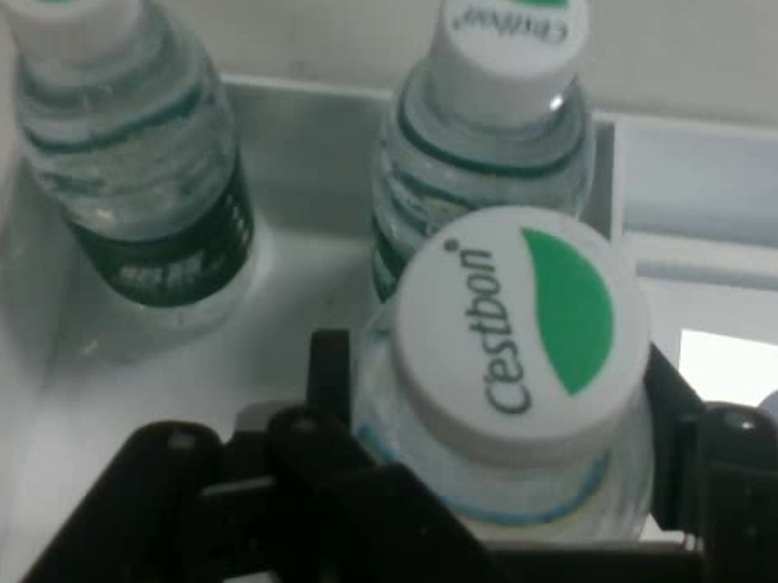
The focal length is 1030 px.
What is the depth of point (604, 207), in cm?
32.8
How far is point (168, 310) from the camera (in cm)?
36.2
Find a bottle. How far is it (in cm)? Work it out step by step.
Pixel: (488, 125)
Endpoints: (383, 128), (592, 128)
Apparent size = 592 − 383 = 209 px
Real size ≈ 5.2 cm
Distance from the camera = focal length × real size ÷ apparent size = 1030 × 5.2 ÷ 209 = 25.6 cm
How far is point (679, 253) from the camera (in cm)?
31.2
